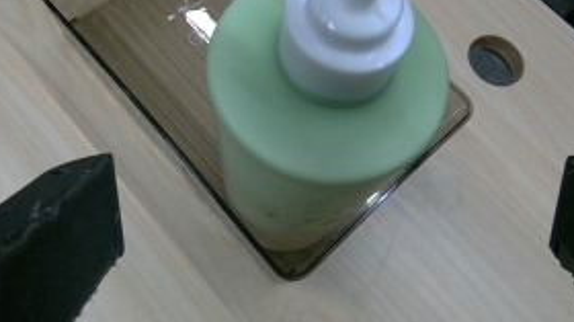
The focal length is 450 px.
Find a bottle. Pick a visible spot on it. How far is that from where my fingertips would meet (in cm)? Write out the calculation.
Where the fingertips would meet: at (331, 167), depth ≈ 11.2 cm
Bottle: at (329, 66), depth ≈ 11.4 cm
Ahead = object depth − fingertip depth = 11.4 − 11.2 = 0.2 cm
Right of the fingertips ≈ -0.1 cm
Down from the fingertips ≈ -2.5 cm
Distance = √(ahead² + right² + down²) = √(0.2² + (-0.1)² + (-2.5)²) = 2.5 cm
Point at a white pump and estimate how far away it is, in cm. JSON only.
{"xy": [349, 19], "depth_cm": 10.8}
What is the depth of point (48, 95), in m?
0.324
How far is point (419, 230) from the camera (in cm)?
31.7
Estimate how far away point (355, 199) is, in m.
0.154
